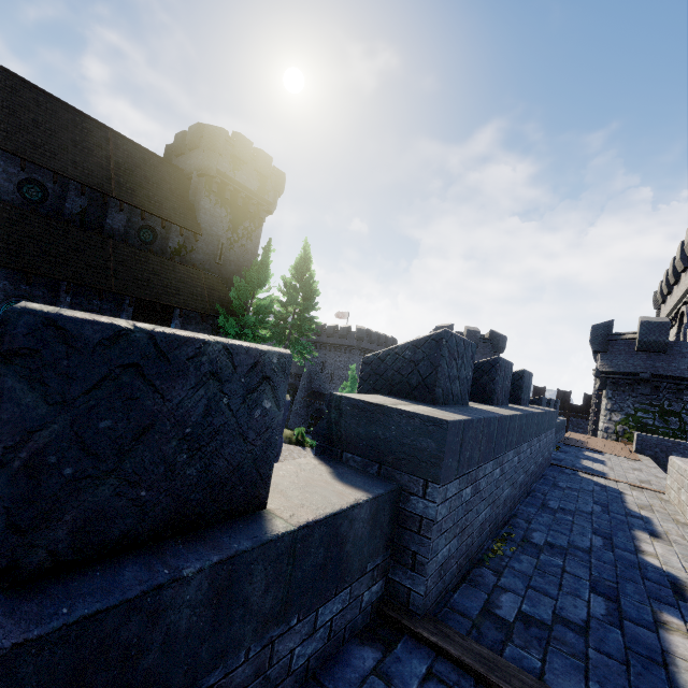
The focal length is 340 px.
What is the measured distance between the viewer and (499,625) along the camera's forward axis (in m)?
3.02

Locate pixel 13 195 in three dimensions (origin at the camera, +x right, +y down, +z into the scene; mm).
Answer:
(-17507, -7885, 18219)

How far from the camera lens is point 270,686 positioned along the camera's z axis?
1.91 metres

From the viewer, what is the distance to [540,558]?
14.3 ft

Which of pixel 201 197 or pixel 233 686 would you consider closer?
pixel 233 686

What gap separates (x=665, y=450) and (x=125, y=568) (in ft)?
74.1

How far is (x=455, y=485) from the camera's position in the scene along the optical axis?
318 centimetres

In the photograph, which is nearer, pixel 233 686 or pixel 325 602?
pixel 233 686

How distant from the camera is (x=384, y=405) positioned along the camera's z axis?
324 cm

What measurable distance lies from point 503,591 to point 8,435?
14.0 ft

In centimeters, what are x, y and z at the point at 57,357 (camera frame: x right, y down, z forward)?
(-103, 5, 124)

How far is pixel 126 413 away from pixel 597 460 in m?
16.1

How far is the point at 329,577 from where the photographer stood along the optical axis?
88.7 inches

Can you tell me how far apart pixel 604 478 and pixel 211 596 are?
1185 cm

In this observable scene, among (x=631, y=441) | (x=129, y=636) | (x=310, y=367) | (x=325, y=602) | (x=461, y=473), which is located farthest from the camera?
(x=310, y=367)

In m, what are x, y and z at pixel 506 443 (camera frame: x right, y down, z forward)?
(2.32, 1.42, 4.90)

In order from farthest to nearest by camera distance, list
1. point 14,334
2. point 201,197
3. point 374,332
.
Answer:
1. point 374,332
2. point 201,197
3. point 14,334

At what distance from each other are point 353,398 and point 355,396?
215 mm

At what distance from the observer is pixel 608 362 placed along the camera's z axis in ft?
76.0

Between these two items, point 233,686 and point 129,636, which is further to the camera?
point 233,686

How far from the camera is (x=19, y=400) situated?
3.84ft

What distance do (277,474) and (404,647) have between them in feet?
5.16

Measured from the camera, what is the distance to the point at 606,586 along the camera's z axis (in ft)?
13.0
